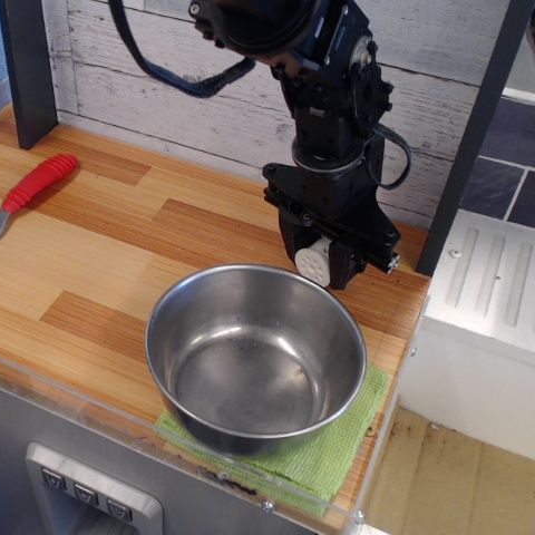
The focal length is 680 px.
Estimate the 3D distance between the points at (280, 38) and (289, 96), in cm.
10.4
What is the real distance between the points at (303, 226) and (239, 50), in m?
0.195
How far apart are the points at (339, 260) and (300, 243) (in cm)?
4.2
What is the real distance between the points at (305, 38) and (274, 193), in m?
0.195
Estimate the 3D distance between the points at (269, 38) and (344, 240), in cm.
18.1
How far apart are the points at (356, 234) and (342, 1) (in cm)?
15.5
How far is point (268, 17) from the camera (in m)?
0.247
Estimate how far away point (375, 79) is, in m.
0.341
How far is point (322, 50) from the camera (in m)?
0.301
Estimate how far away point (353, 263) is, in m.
0.418
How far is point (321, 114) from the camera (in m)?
0.351
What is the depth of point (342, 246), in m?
0.412
